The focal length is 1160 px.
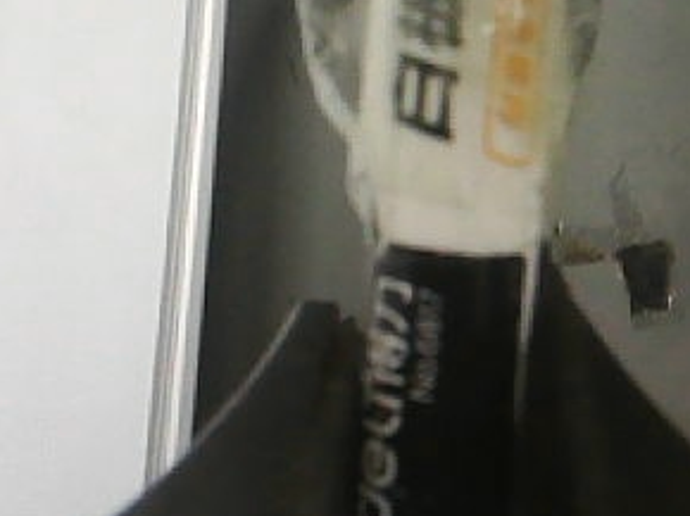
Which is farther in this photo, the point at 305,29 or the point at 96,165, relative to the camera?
the point at 96,165

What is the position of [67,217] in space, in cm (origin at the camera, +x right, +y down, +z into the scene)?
(-9.3, -1.4, 40.6)

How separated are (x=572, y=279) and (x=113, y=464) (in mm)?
730

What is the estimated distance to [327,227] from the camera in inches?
45.36

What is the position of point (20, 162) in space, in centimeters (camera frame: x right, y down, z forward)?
(-10.6, -3.2, 39.4)

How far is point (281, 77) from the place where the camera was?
119.2cm

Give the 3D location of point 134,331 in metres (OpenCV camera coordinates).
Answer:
(-0.074, 0.025, 0.425)

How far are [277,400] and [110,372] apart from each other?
1.063 feet

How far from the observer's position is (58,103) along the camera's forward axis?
406 millimetres

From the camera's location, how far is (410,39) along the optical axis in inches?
3.73

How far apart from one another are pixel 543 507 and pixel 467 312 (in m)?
0.016

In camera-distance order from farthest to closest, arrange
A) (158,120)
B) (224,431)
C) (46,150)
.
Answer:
(158,120)
(46,150)
(224,431)

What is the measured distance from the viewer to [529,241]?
0.326ft

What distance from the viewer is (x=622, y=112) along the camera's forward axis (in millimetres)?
1100

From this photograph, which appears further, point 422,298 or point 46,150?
point 46,150

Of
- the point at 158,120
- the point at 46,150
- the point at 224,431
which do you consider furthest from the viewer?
the point at 158,120

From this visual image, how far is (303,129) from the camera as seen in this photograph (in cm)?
117.6

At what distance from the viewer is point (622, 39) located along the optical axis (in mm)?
1113

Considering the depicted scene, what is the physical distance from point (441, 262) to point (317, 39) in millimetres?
26

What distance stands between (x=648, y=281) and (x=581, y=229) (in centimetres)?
7.8

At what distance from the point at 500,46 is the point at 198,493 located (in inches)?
1.62

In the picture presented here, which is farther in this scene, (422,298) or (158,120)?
(158,120)

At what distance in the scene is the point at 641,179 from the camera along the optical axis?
1084mm
